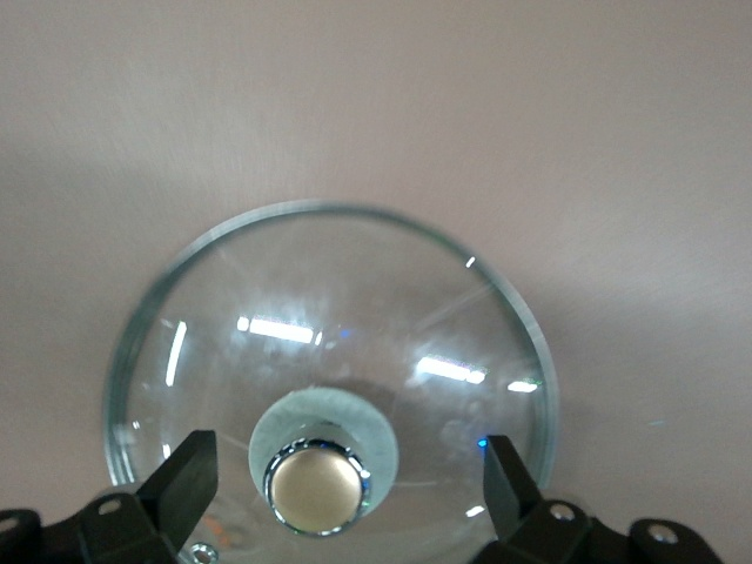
the lid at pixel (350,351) in-plane gripper correction = 0.5cm to the left, 2.1cm up
distance from camera to the lid = 24.2cm
